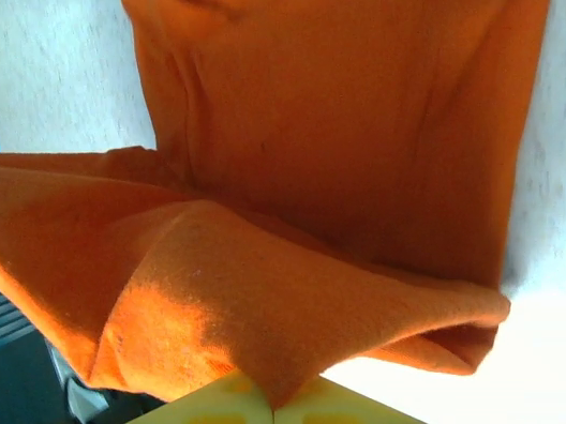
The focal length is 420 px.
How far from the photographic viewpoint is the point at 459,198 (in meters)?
0.20

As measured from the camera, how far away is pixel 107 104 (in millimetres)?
375

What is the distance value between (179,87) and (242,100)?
0.189 ft

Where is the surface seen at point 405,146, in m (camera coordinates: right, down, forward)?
(0.061, -0.033, 0.213)

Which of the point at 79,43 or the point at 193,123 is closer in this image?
the point at 193,123

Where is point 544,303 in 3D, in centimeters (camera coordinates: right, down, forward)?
(12.3, 4.3, 19.8)

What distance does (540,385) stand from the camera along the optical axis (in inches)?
8.28

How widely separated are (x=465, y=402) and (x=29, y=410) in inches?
30.79

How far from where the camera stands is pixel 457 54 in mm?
185

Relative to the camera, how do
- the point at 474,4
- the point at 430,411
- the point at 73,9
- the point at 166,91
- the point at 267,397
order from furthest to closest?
the point at 73,9 > the point at 166,91 > the point at 430,411 > the point at 474,4 > the point at 267,397

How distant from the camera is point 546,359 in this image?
0.20 metres

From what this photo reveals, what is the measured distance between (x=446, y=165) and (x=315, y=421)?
162 mm

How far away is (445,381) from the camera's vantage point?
0.24 metres

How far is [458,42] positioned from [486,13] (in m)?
0.01

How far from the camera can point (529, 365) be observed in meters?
0.21

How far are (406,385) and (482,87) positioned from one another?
0.596ft

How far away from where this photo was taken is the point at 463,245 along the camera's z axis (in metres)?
0.21

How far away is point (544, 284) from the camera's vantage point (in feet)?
0.64

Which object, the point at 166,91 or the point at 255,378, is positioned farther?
the point at 166,91

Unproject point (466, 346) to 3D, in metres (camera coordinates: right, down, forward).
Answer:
(0.091, 0.066, 0.206)

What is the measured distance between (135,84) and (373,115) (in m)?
0.21

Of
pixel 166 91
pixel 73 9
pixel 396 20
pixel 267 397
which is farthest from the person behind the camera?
pixel 73 9

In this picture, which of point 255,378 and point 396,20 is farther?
point 396,20
